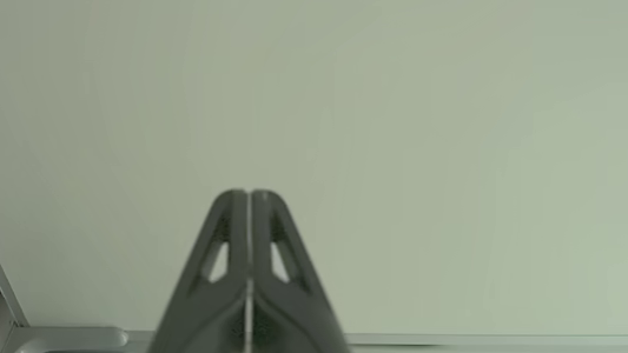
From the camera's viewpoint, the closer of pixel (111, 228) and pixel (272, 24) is pixel (272, 24).
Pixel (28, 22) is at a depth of 56 centimetres.
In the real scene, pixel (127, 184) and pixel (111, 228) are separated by 8 centimetres, point to point.
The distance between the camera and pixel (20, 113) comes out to 62 centimetres.
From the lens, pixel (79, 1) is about 55 centimetres away.
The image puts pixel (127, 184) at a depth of 68 centimetres.
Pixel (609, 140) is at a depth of 66 centimetres.
